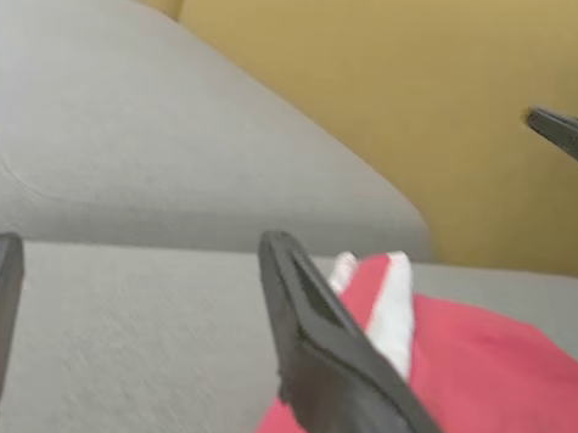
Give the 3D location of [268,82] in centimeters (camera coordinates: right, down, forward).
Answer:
(-4.1, -26.9, 121.0)

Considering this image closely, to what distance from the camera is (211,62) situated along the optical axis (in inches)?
43.03

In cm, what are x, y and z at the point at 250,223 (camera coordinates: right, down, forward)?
(-4.0, 0.7, 62.4)

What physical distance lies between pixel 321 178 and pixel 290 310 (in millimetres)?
659

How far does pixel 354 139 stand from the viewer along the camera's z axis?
989 mm

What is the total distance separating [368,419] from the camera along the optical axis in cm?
7.5

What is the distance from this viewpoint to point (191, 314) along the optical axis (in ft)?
1.152

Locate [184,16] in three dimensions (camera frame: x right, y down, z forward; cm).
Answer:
(-27.2, -53.4, 155.7)

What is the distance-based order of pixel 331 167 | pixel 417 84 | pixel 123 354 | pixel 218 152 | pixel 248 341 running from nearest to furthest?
1. pixel 123 354
2. pixel 248 341
3. pixel 218 152
4. pixel 331 167
5. pixel 417 84

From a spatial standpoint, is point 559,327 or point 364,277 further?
point 559,327

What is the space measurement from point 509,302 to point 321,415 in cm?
49.5

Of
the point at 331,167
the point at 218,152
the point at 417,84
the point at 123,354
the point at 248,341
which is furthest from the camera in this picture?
the point at 417,84

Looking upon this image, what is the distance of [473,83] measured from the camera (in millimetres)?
836

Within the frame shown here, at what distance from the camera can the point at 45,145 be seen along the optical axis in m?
0.564

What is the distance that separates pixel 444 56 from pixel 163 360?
2.292 ft

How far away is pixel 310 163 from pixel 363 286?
388mm

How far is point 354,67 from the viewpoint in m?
1.012

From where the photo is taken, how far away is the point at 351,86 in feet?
3.332

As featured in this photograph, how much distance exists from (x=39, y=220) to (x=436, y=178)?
55.1 centimetres

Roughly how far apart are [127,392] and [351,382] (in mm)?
218

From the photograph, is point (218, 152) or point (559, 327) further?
point (218, 152)

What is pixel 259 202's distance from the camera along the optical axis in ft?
2.111

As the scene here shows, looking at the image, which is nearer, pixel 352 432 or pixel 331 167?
pixel 352 432
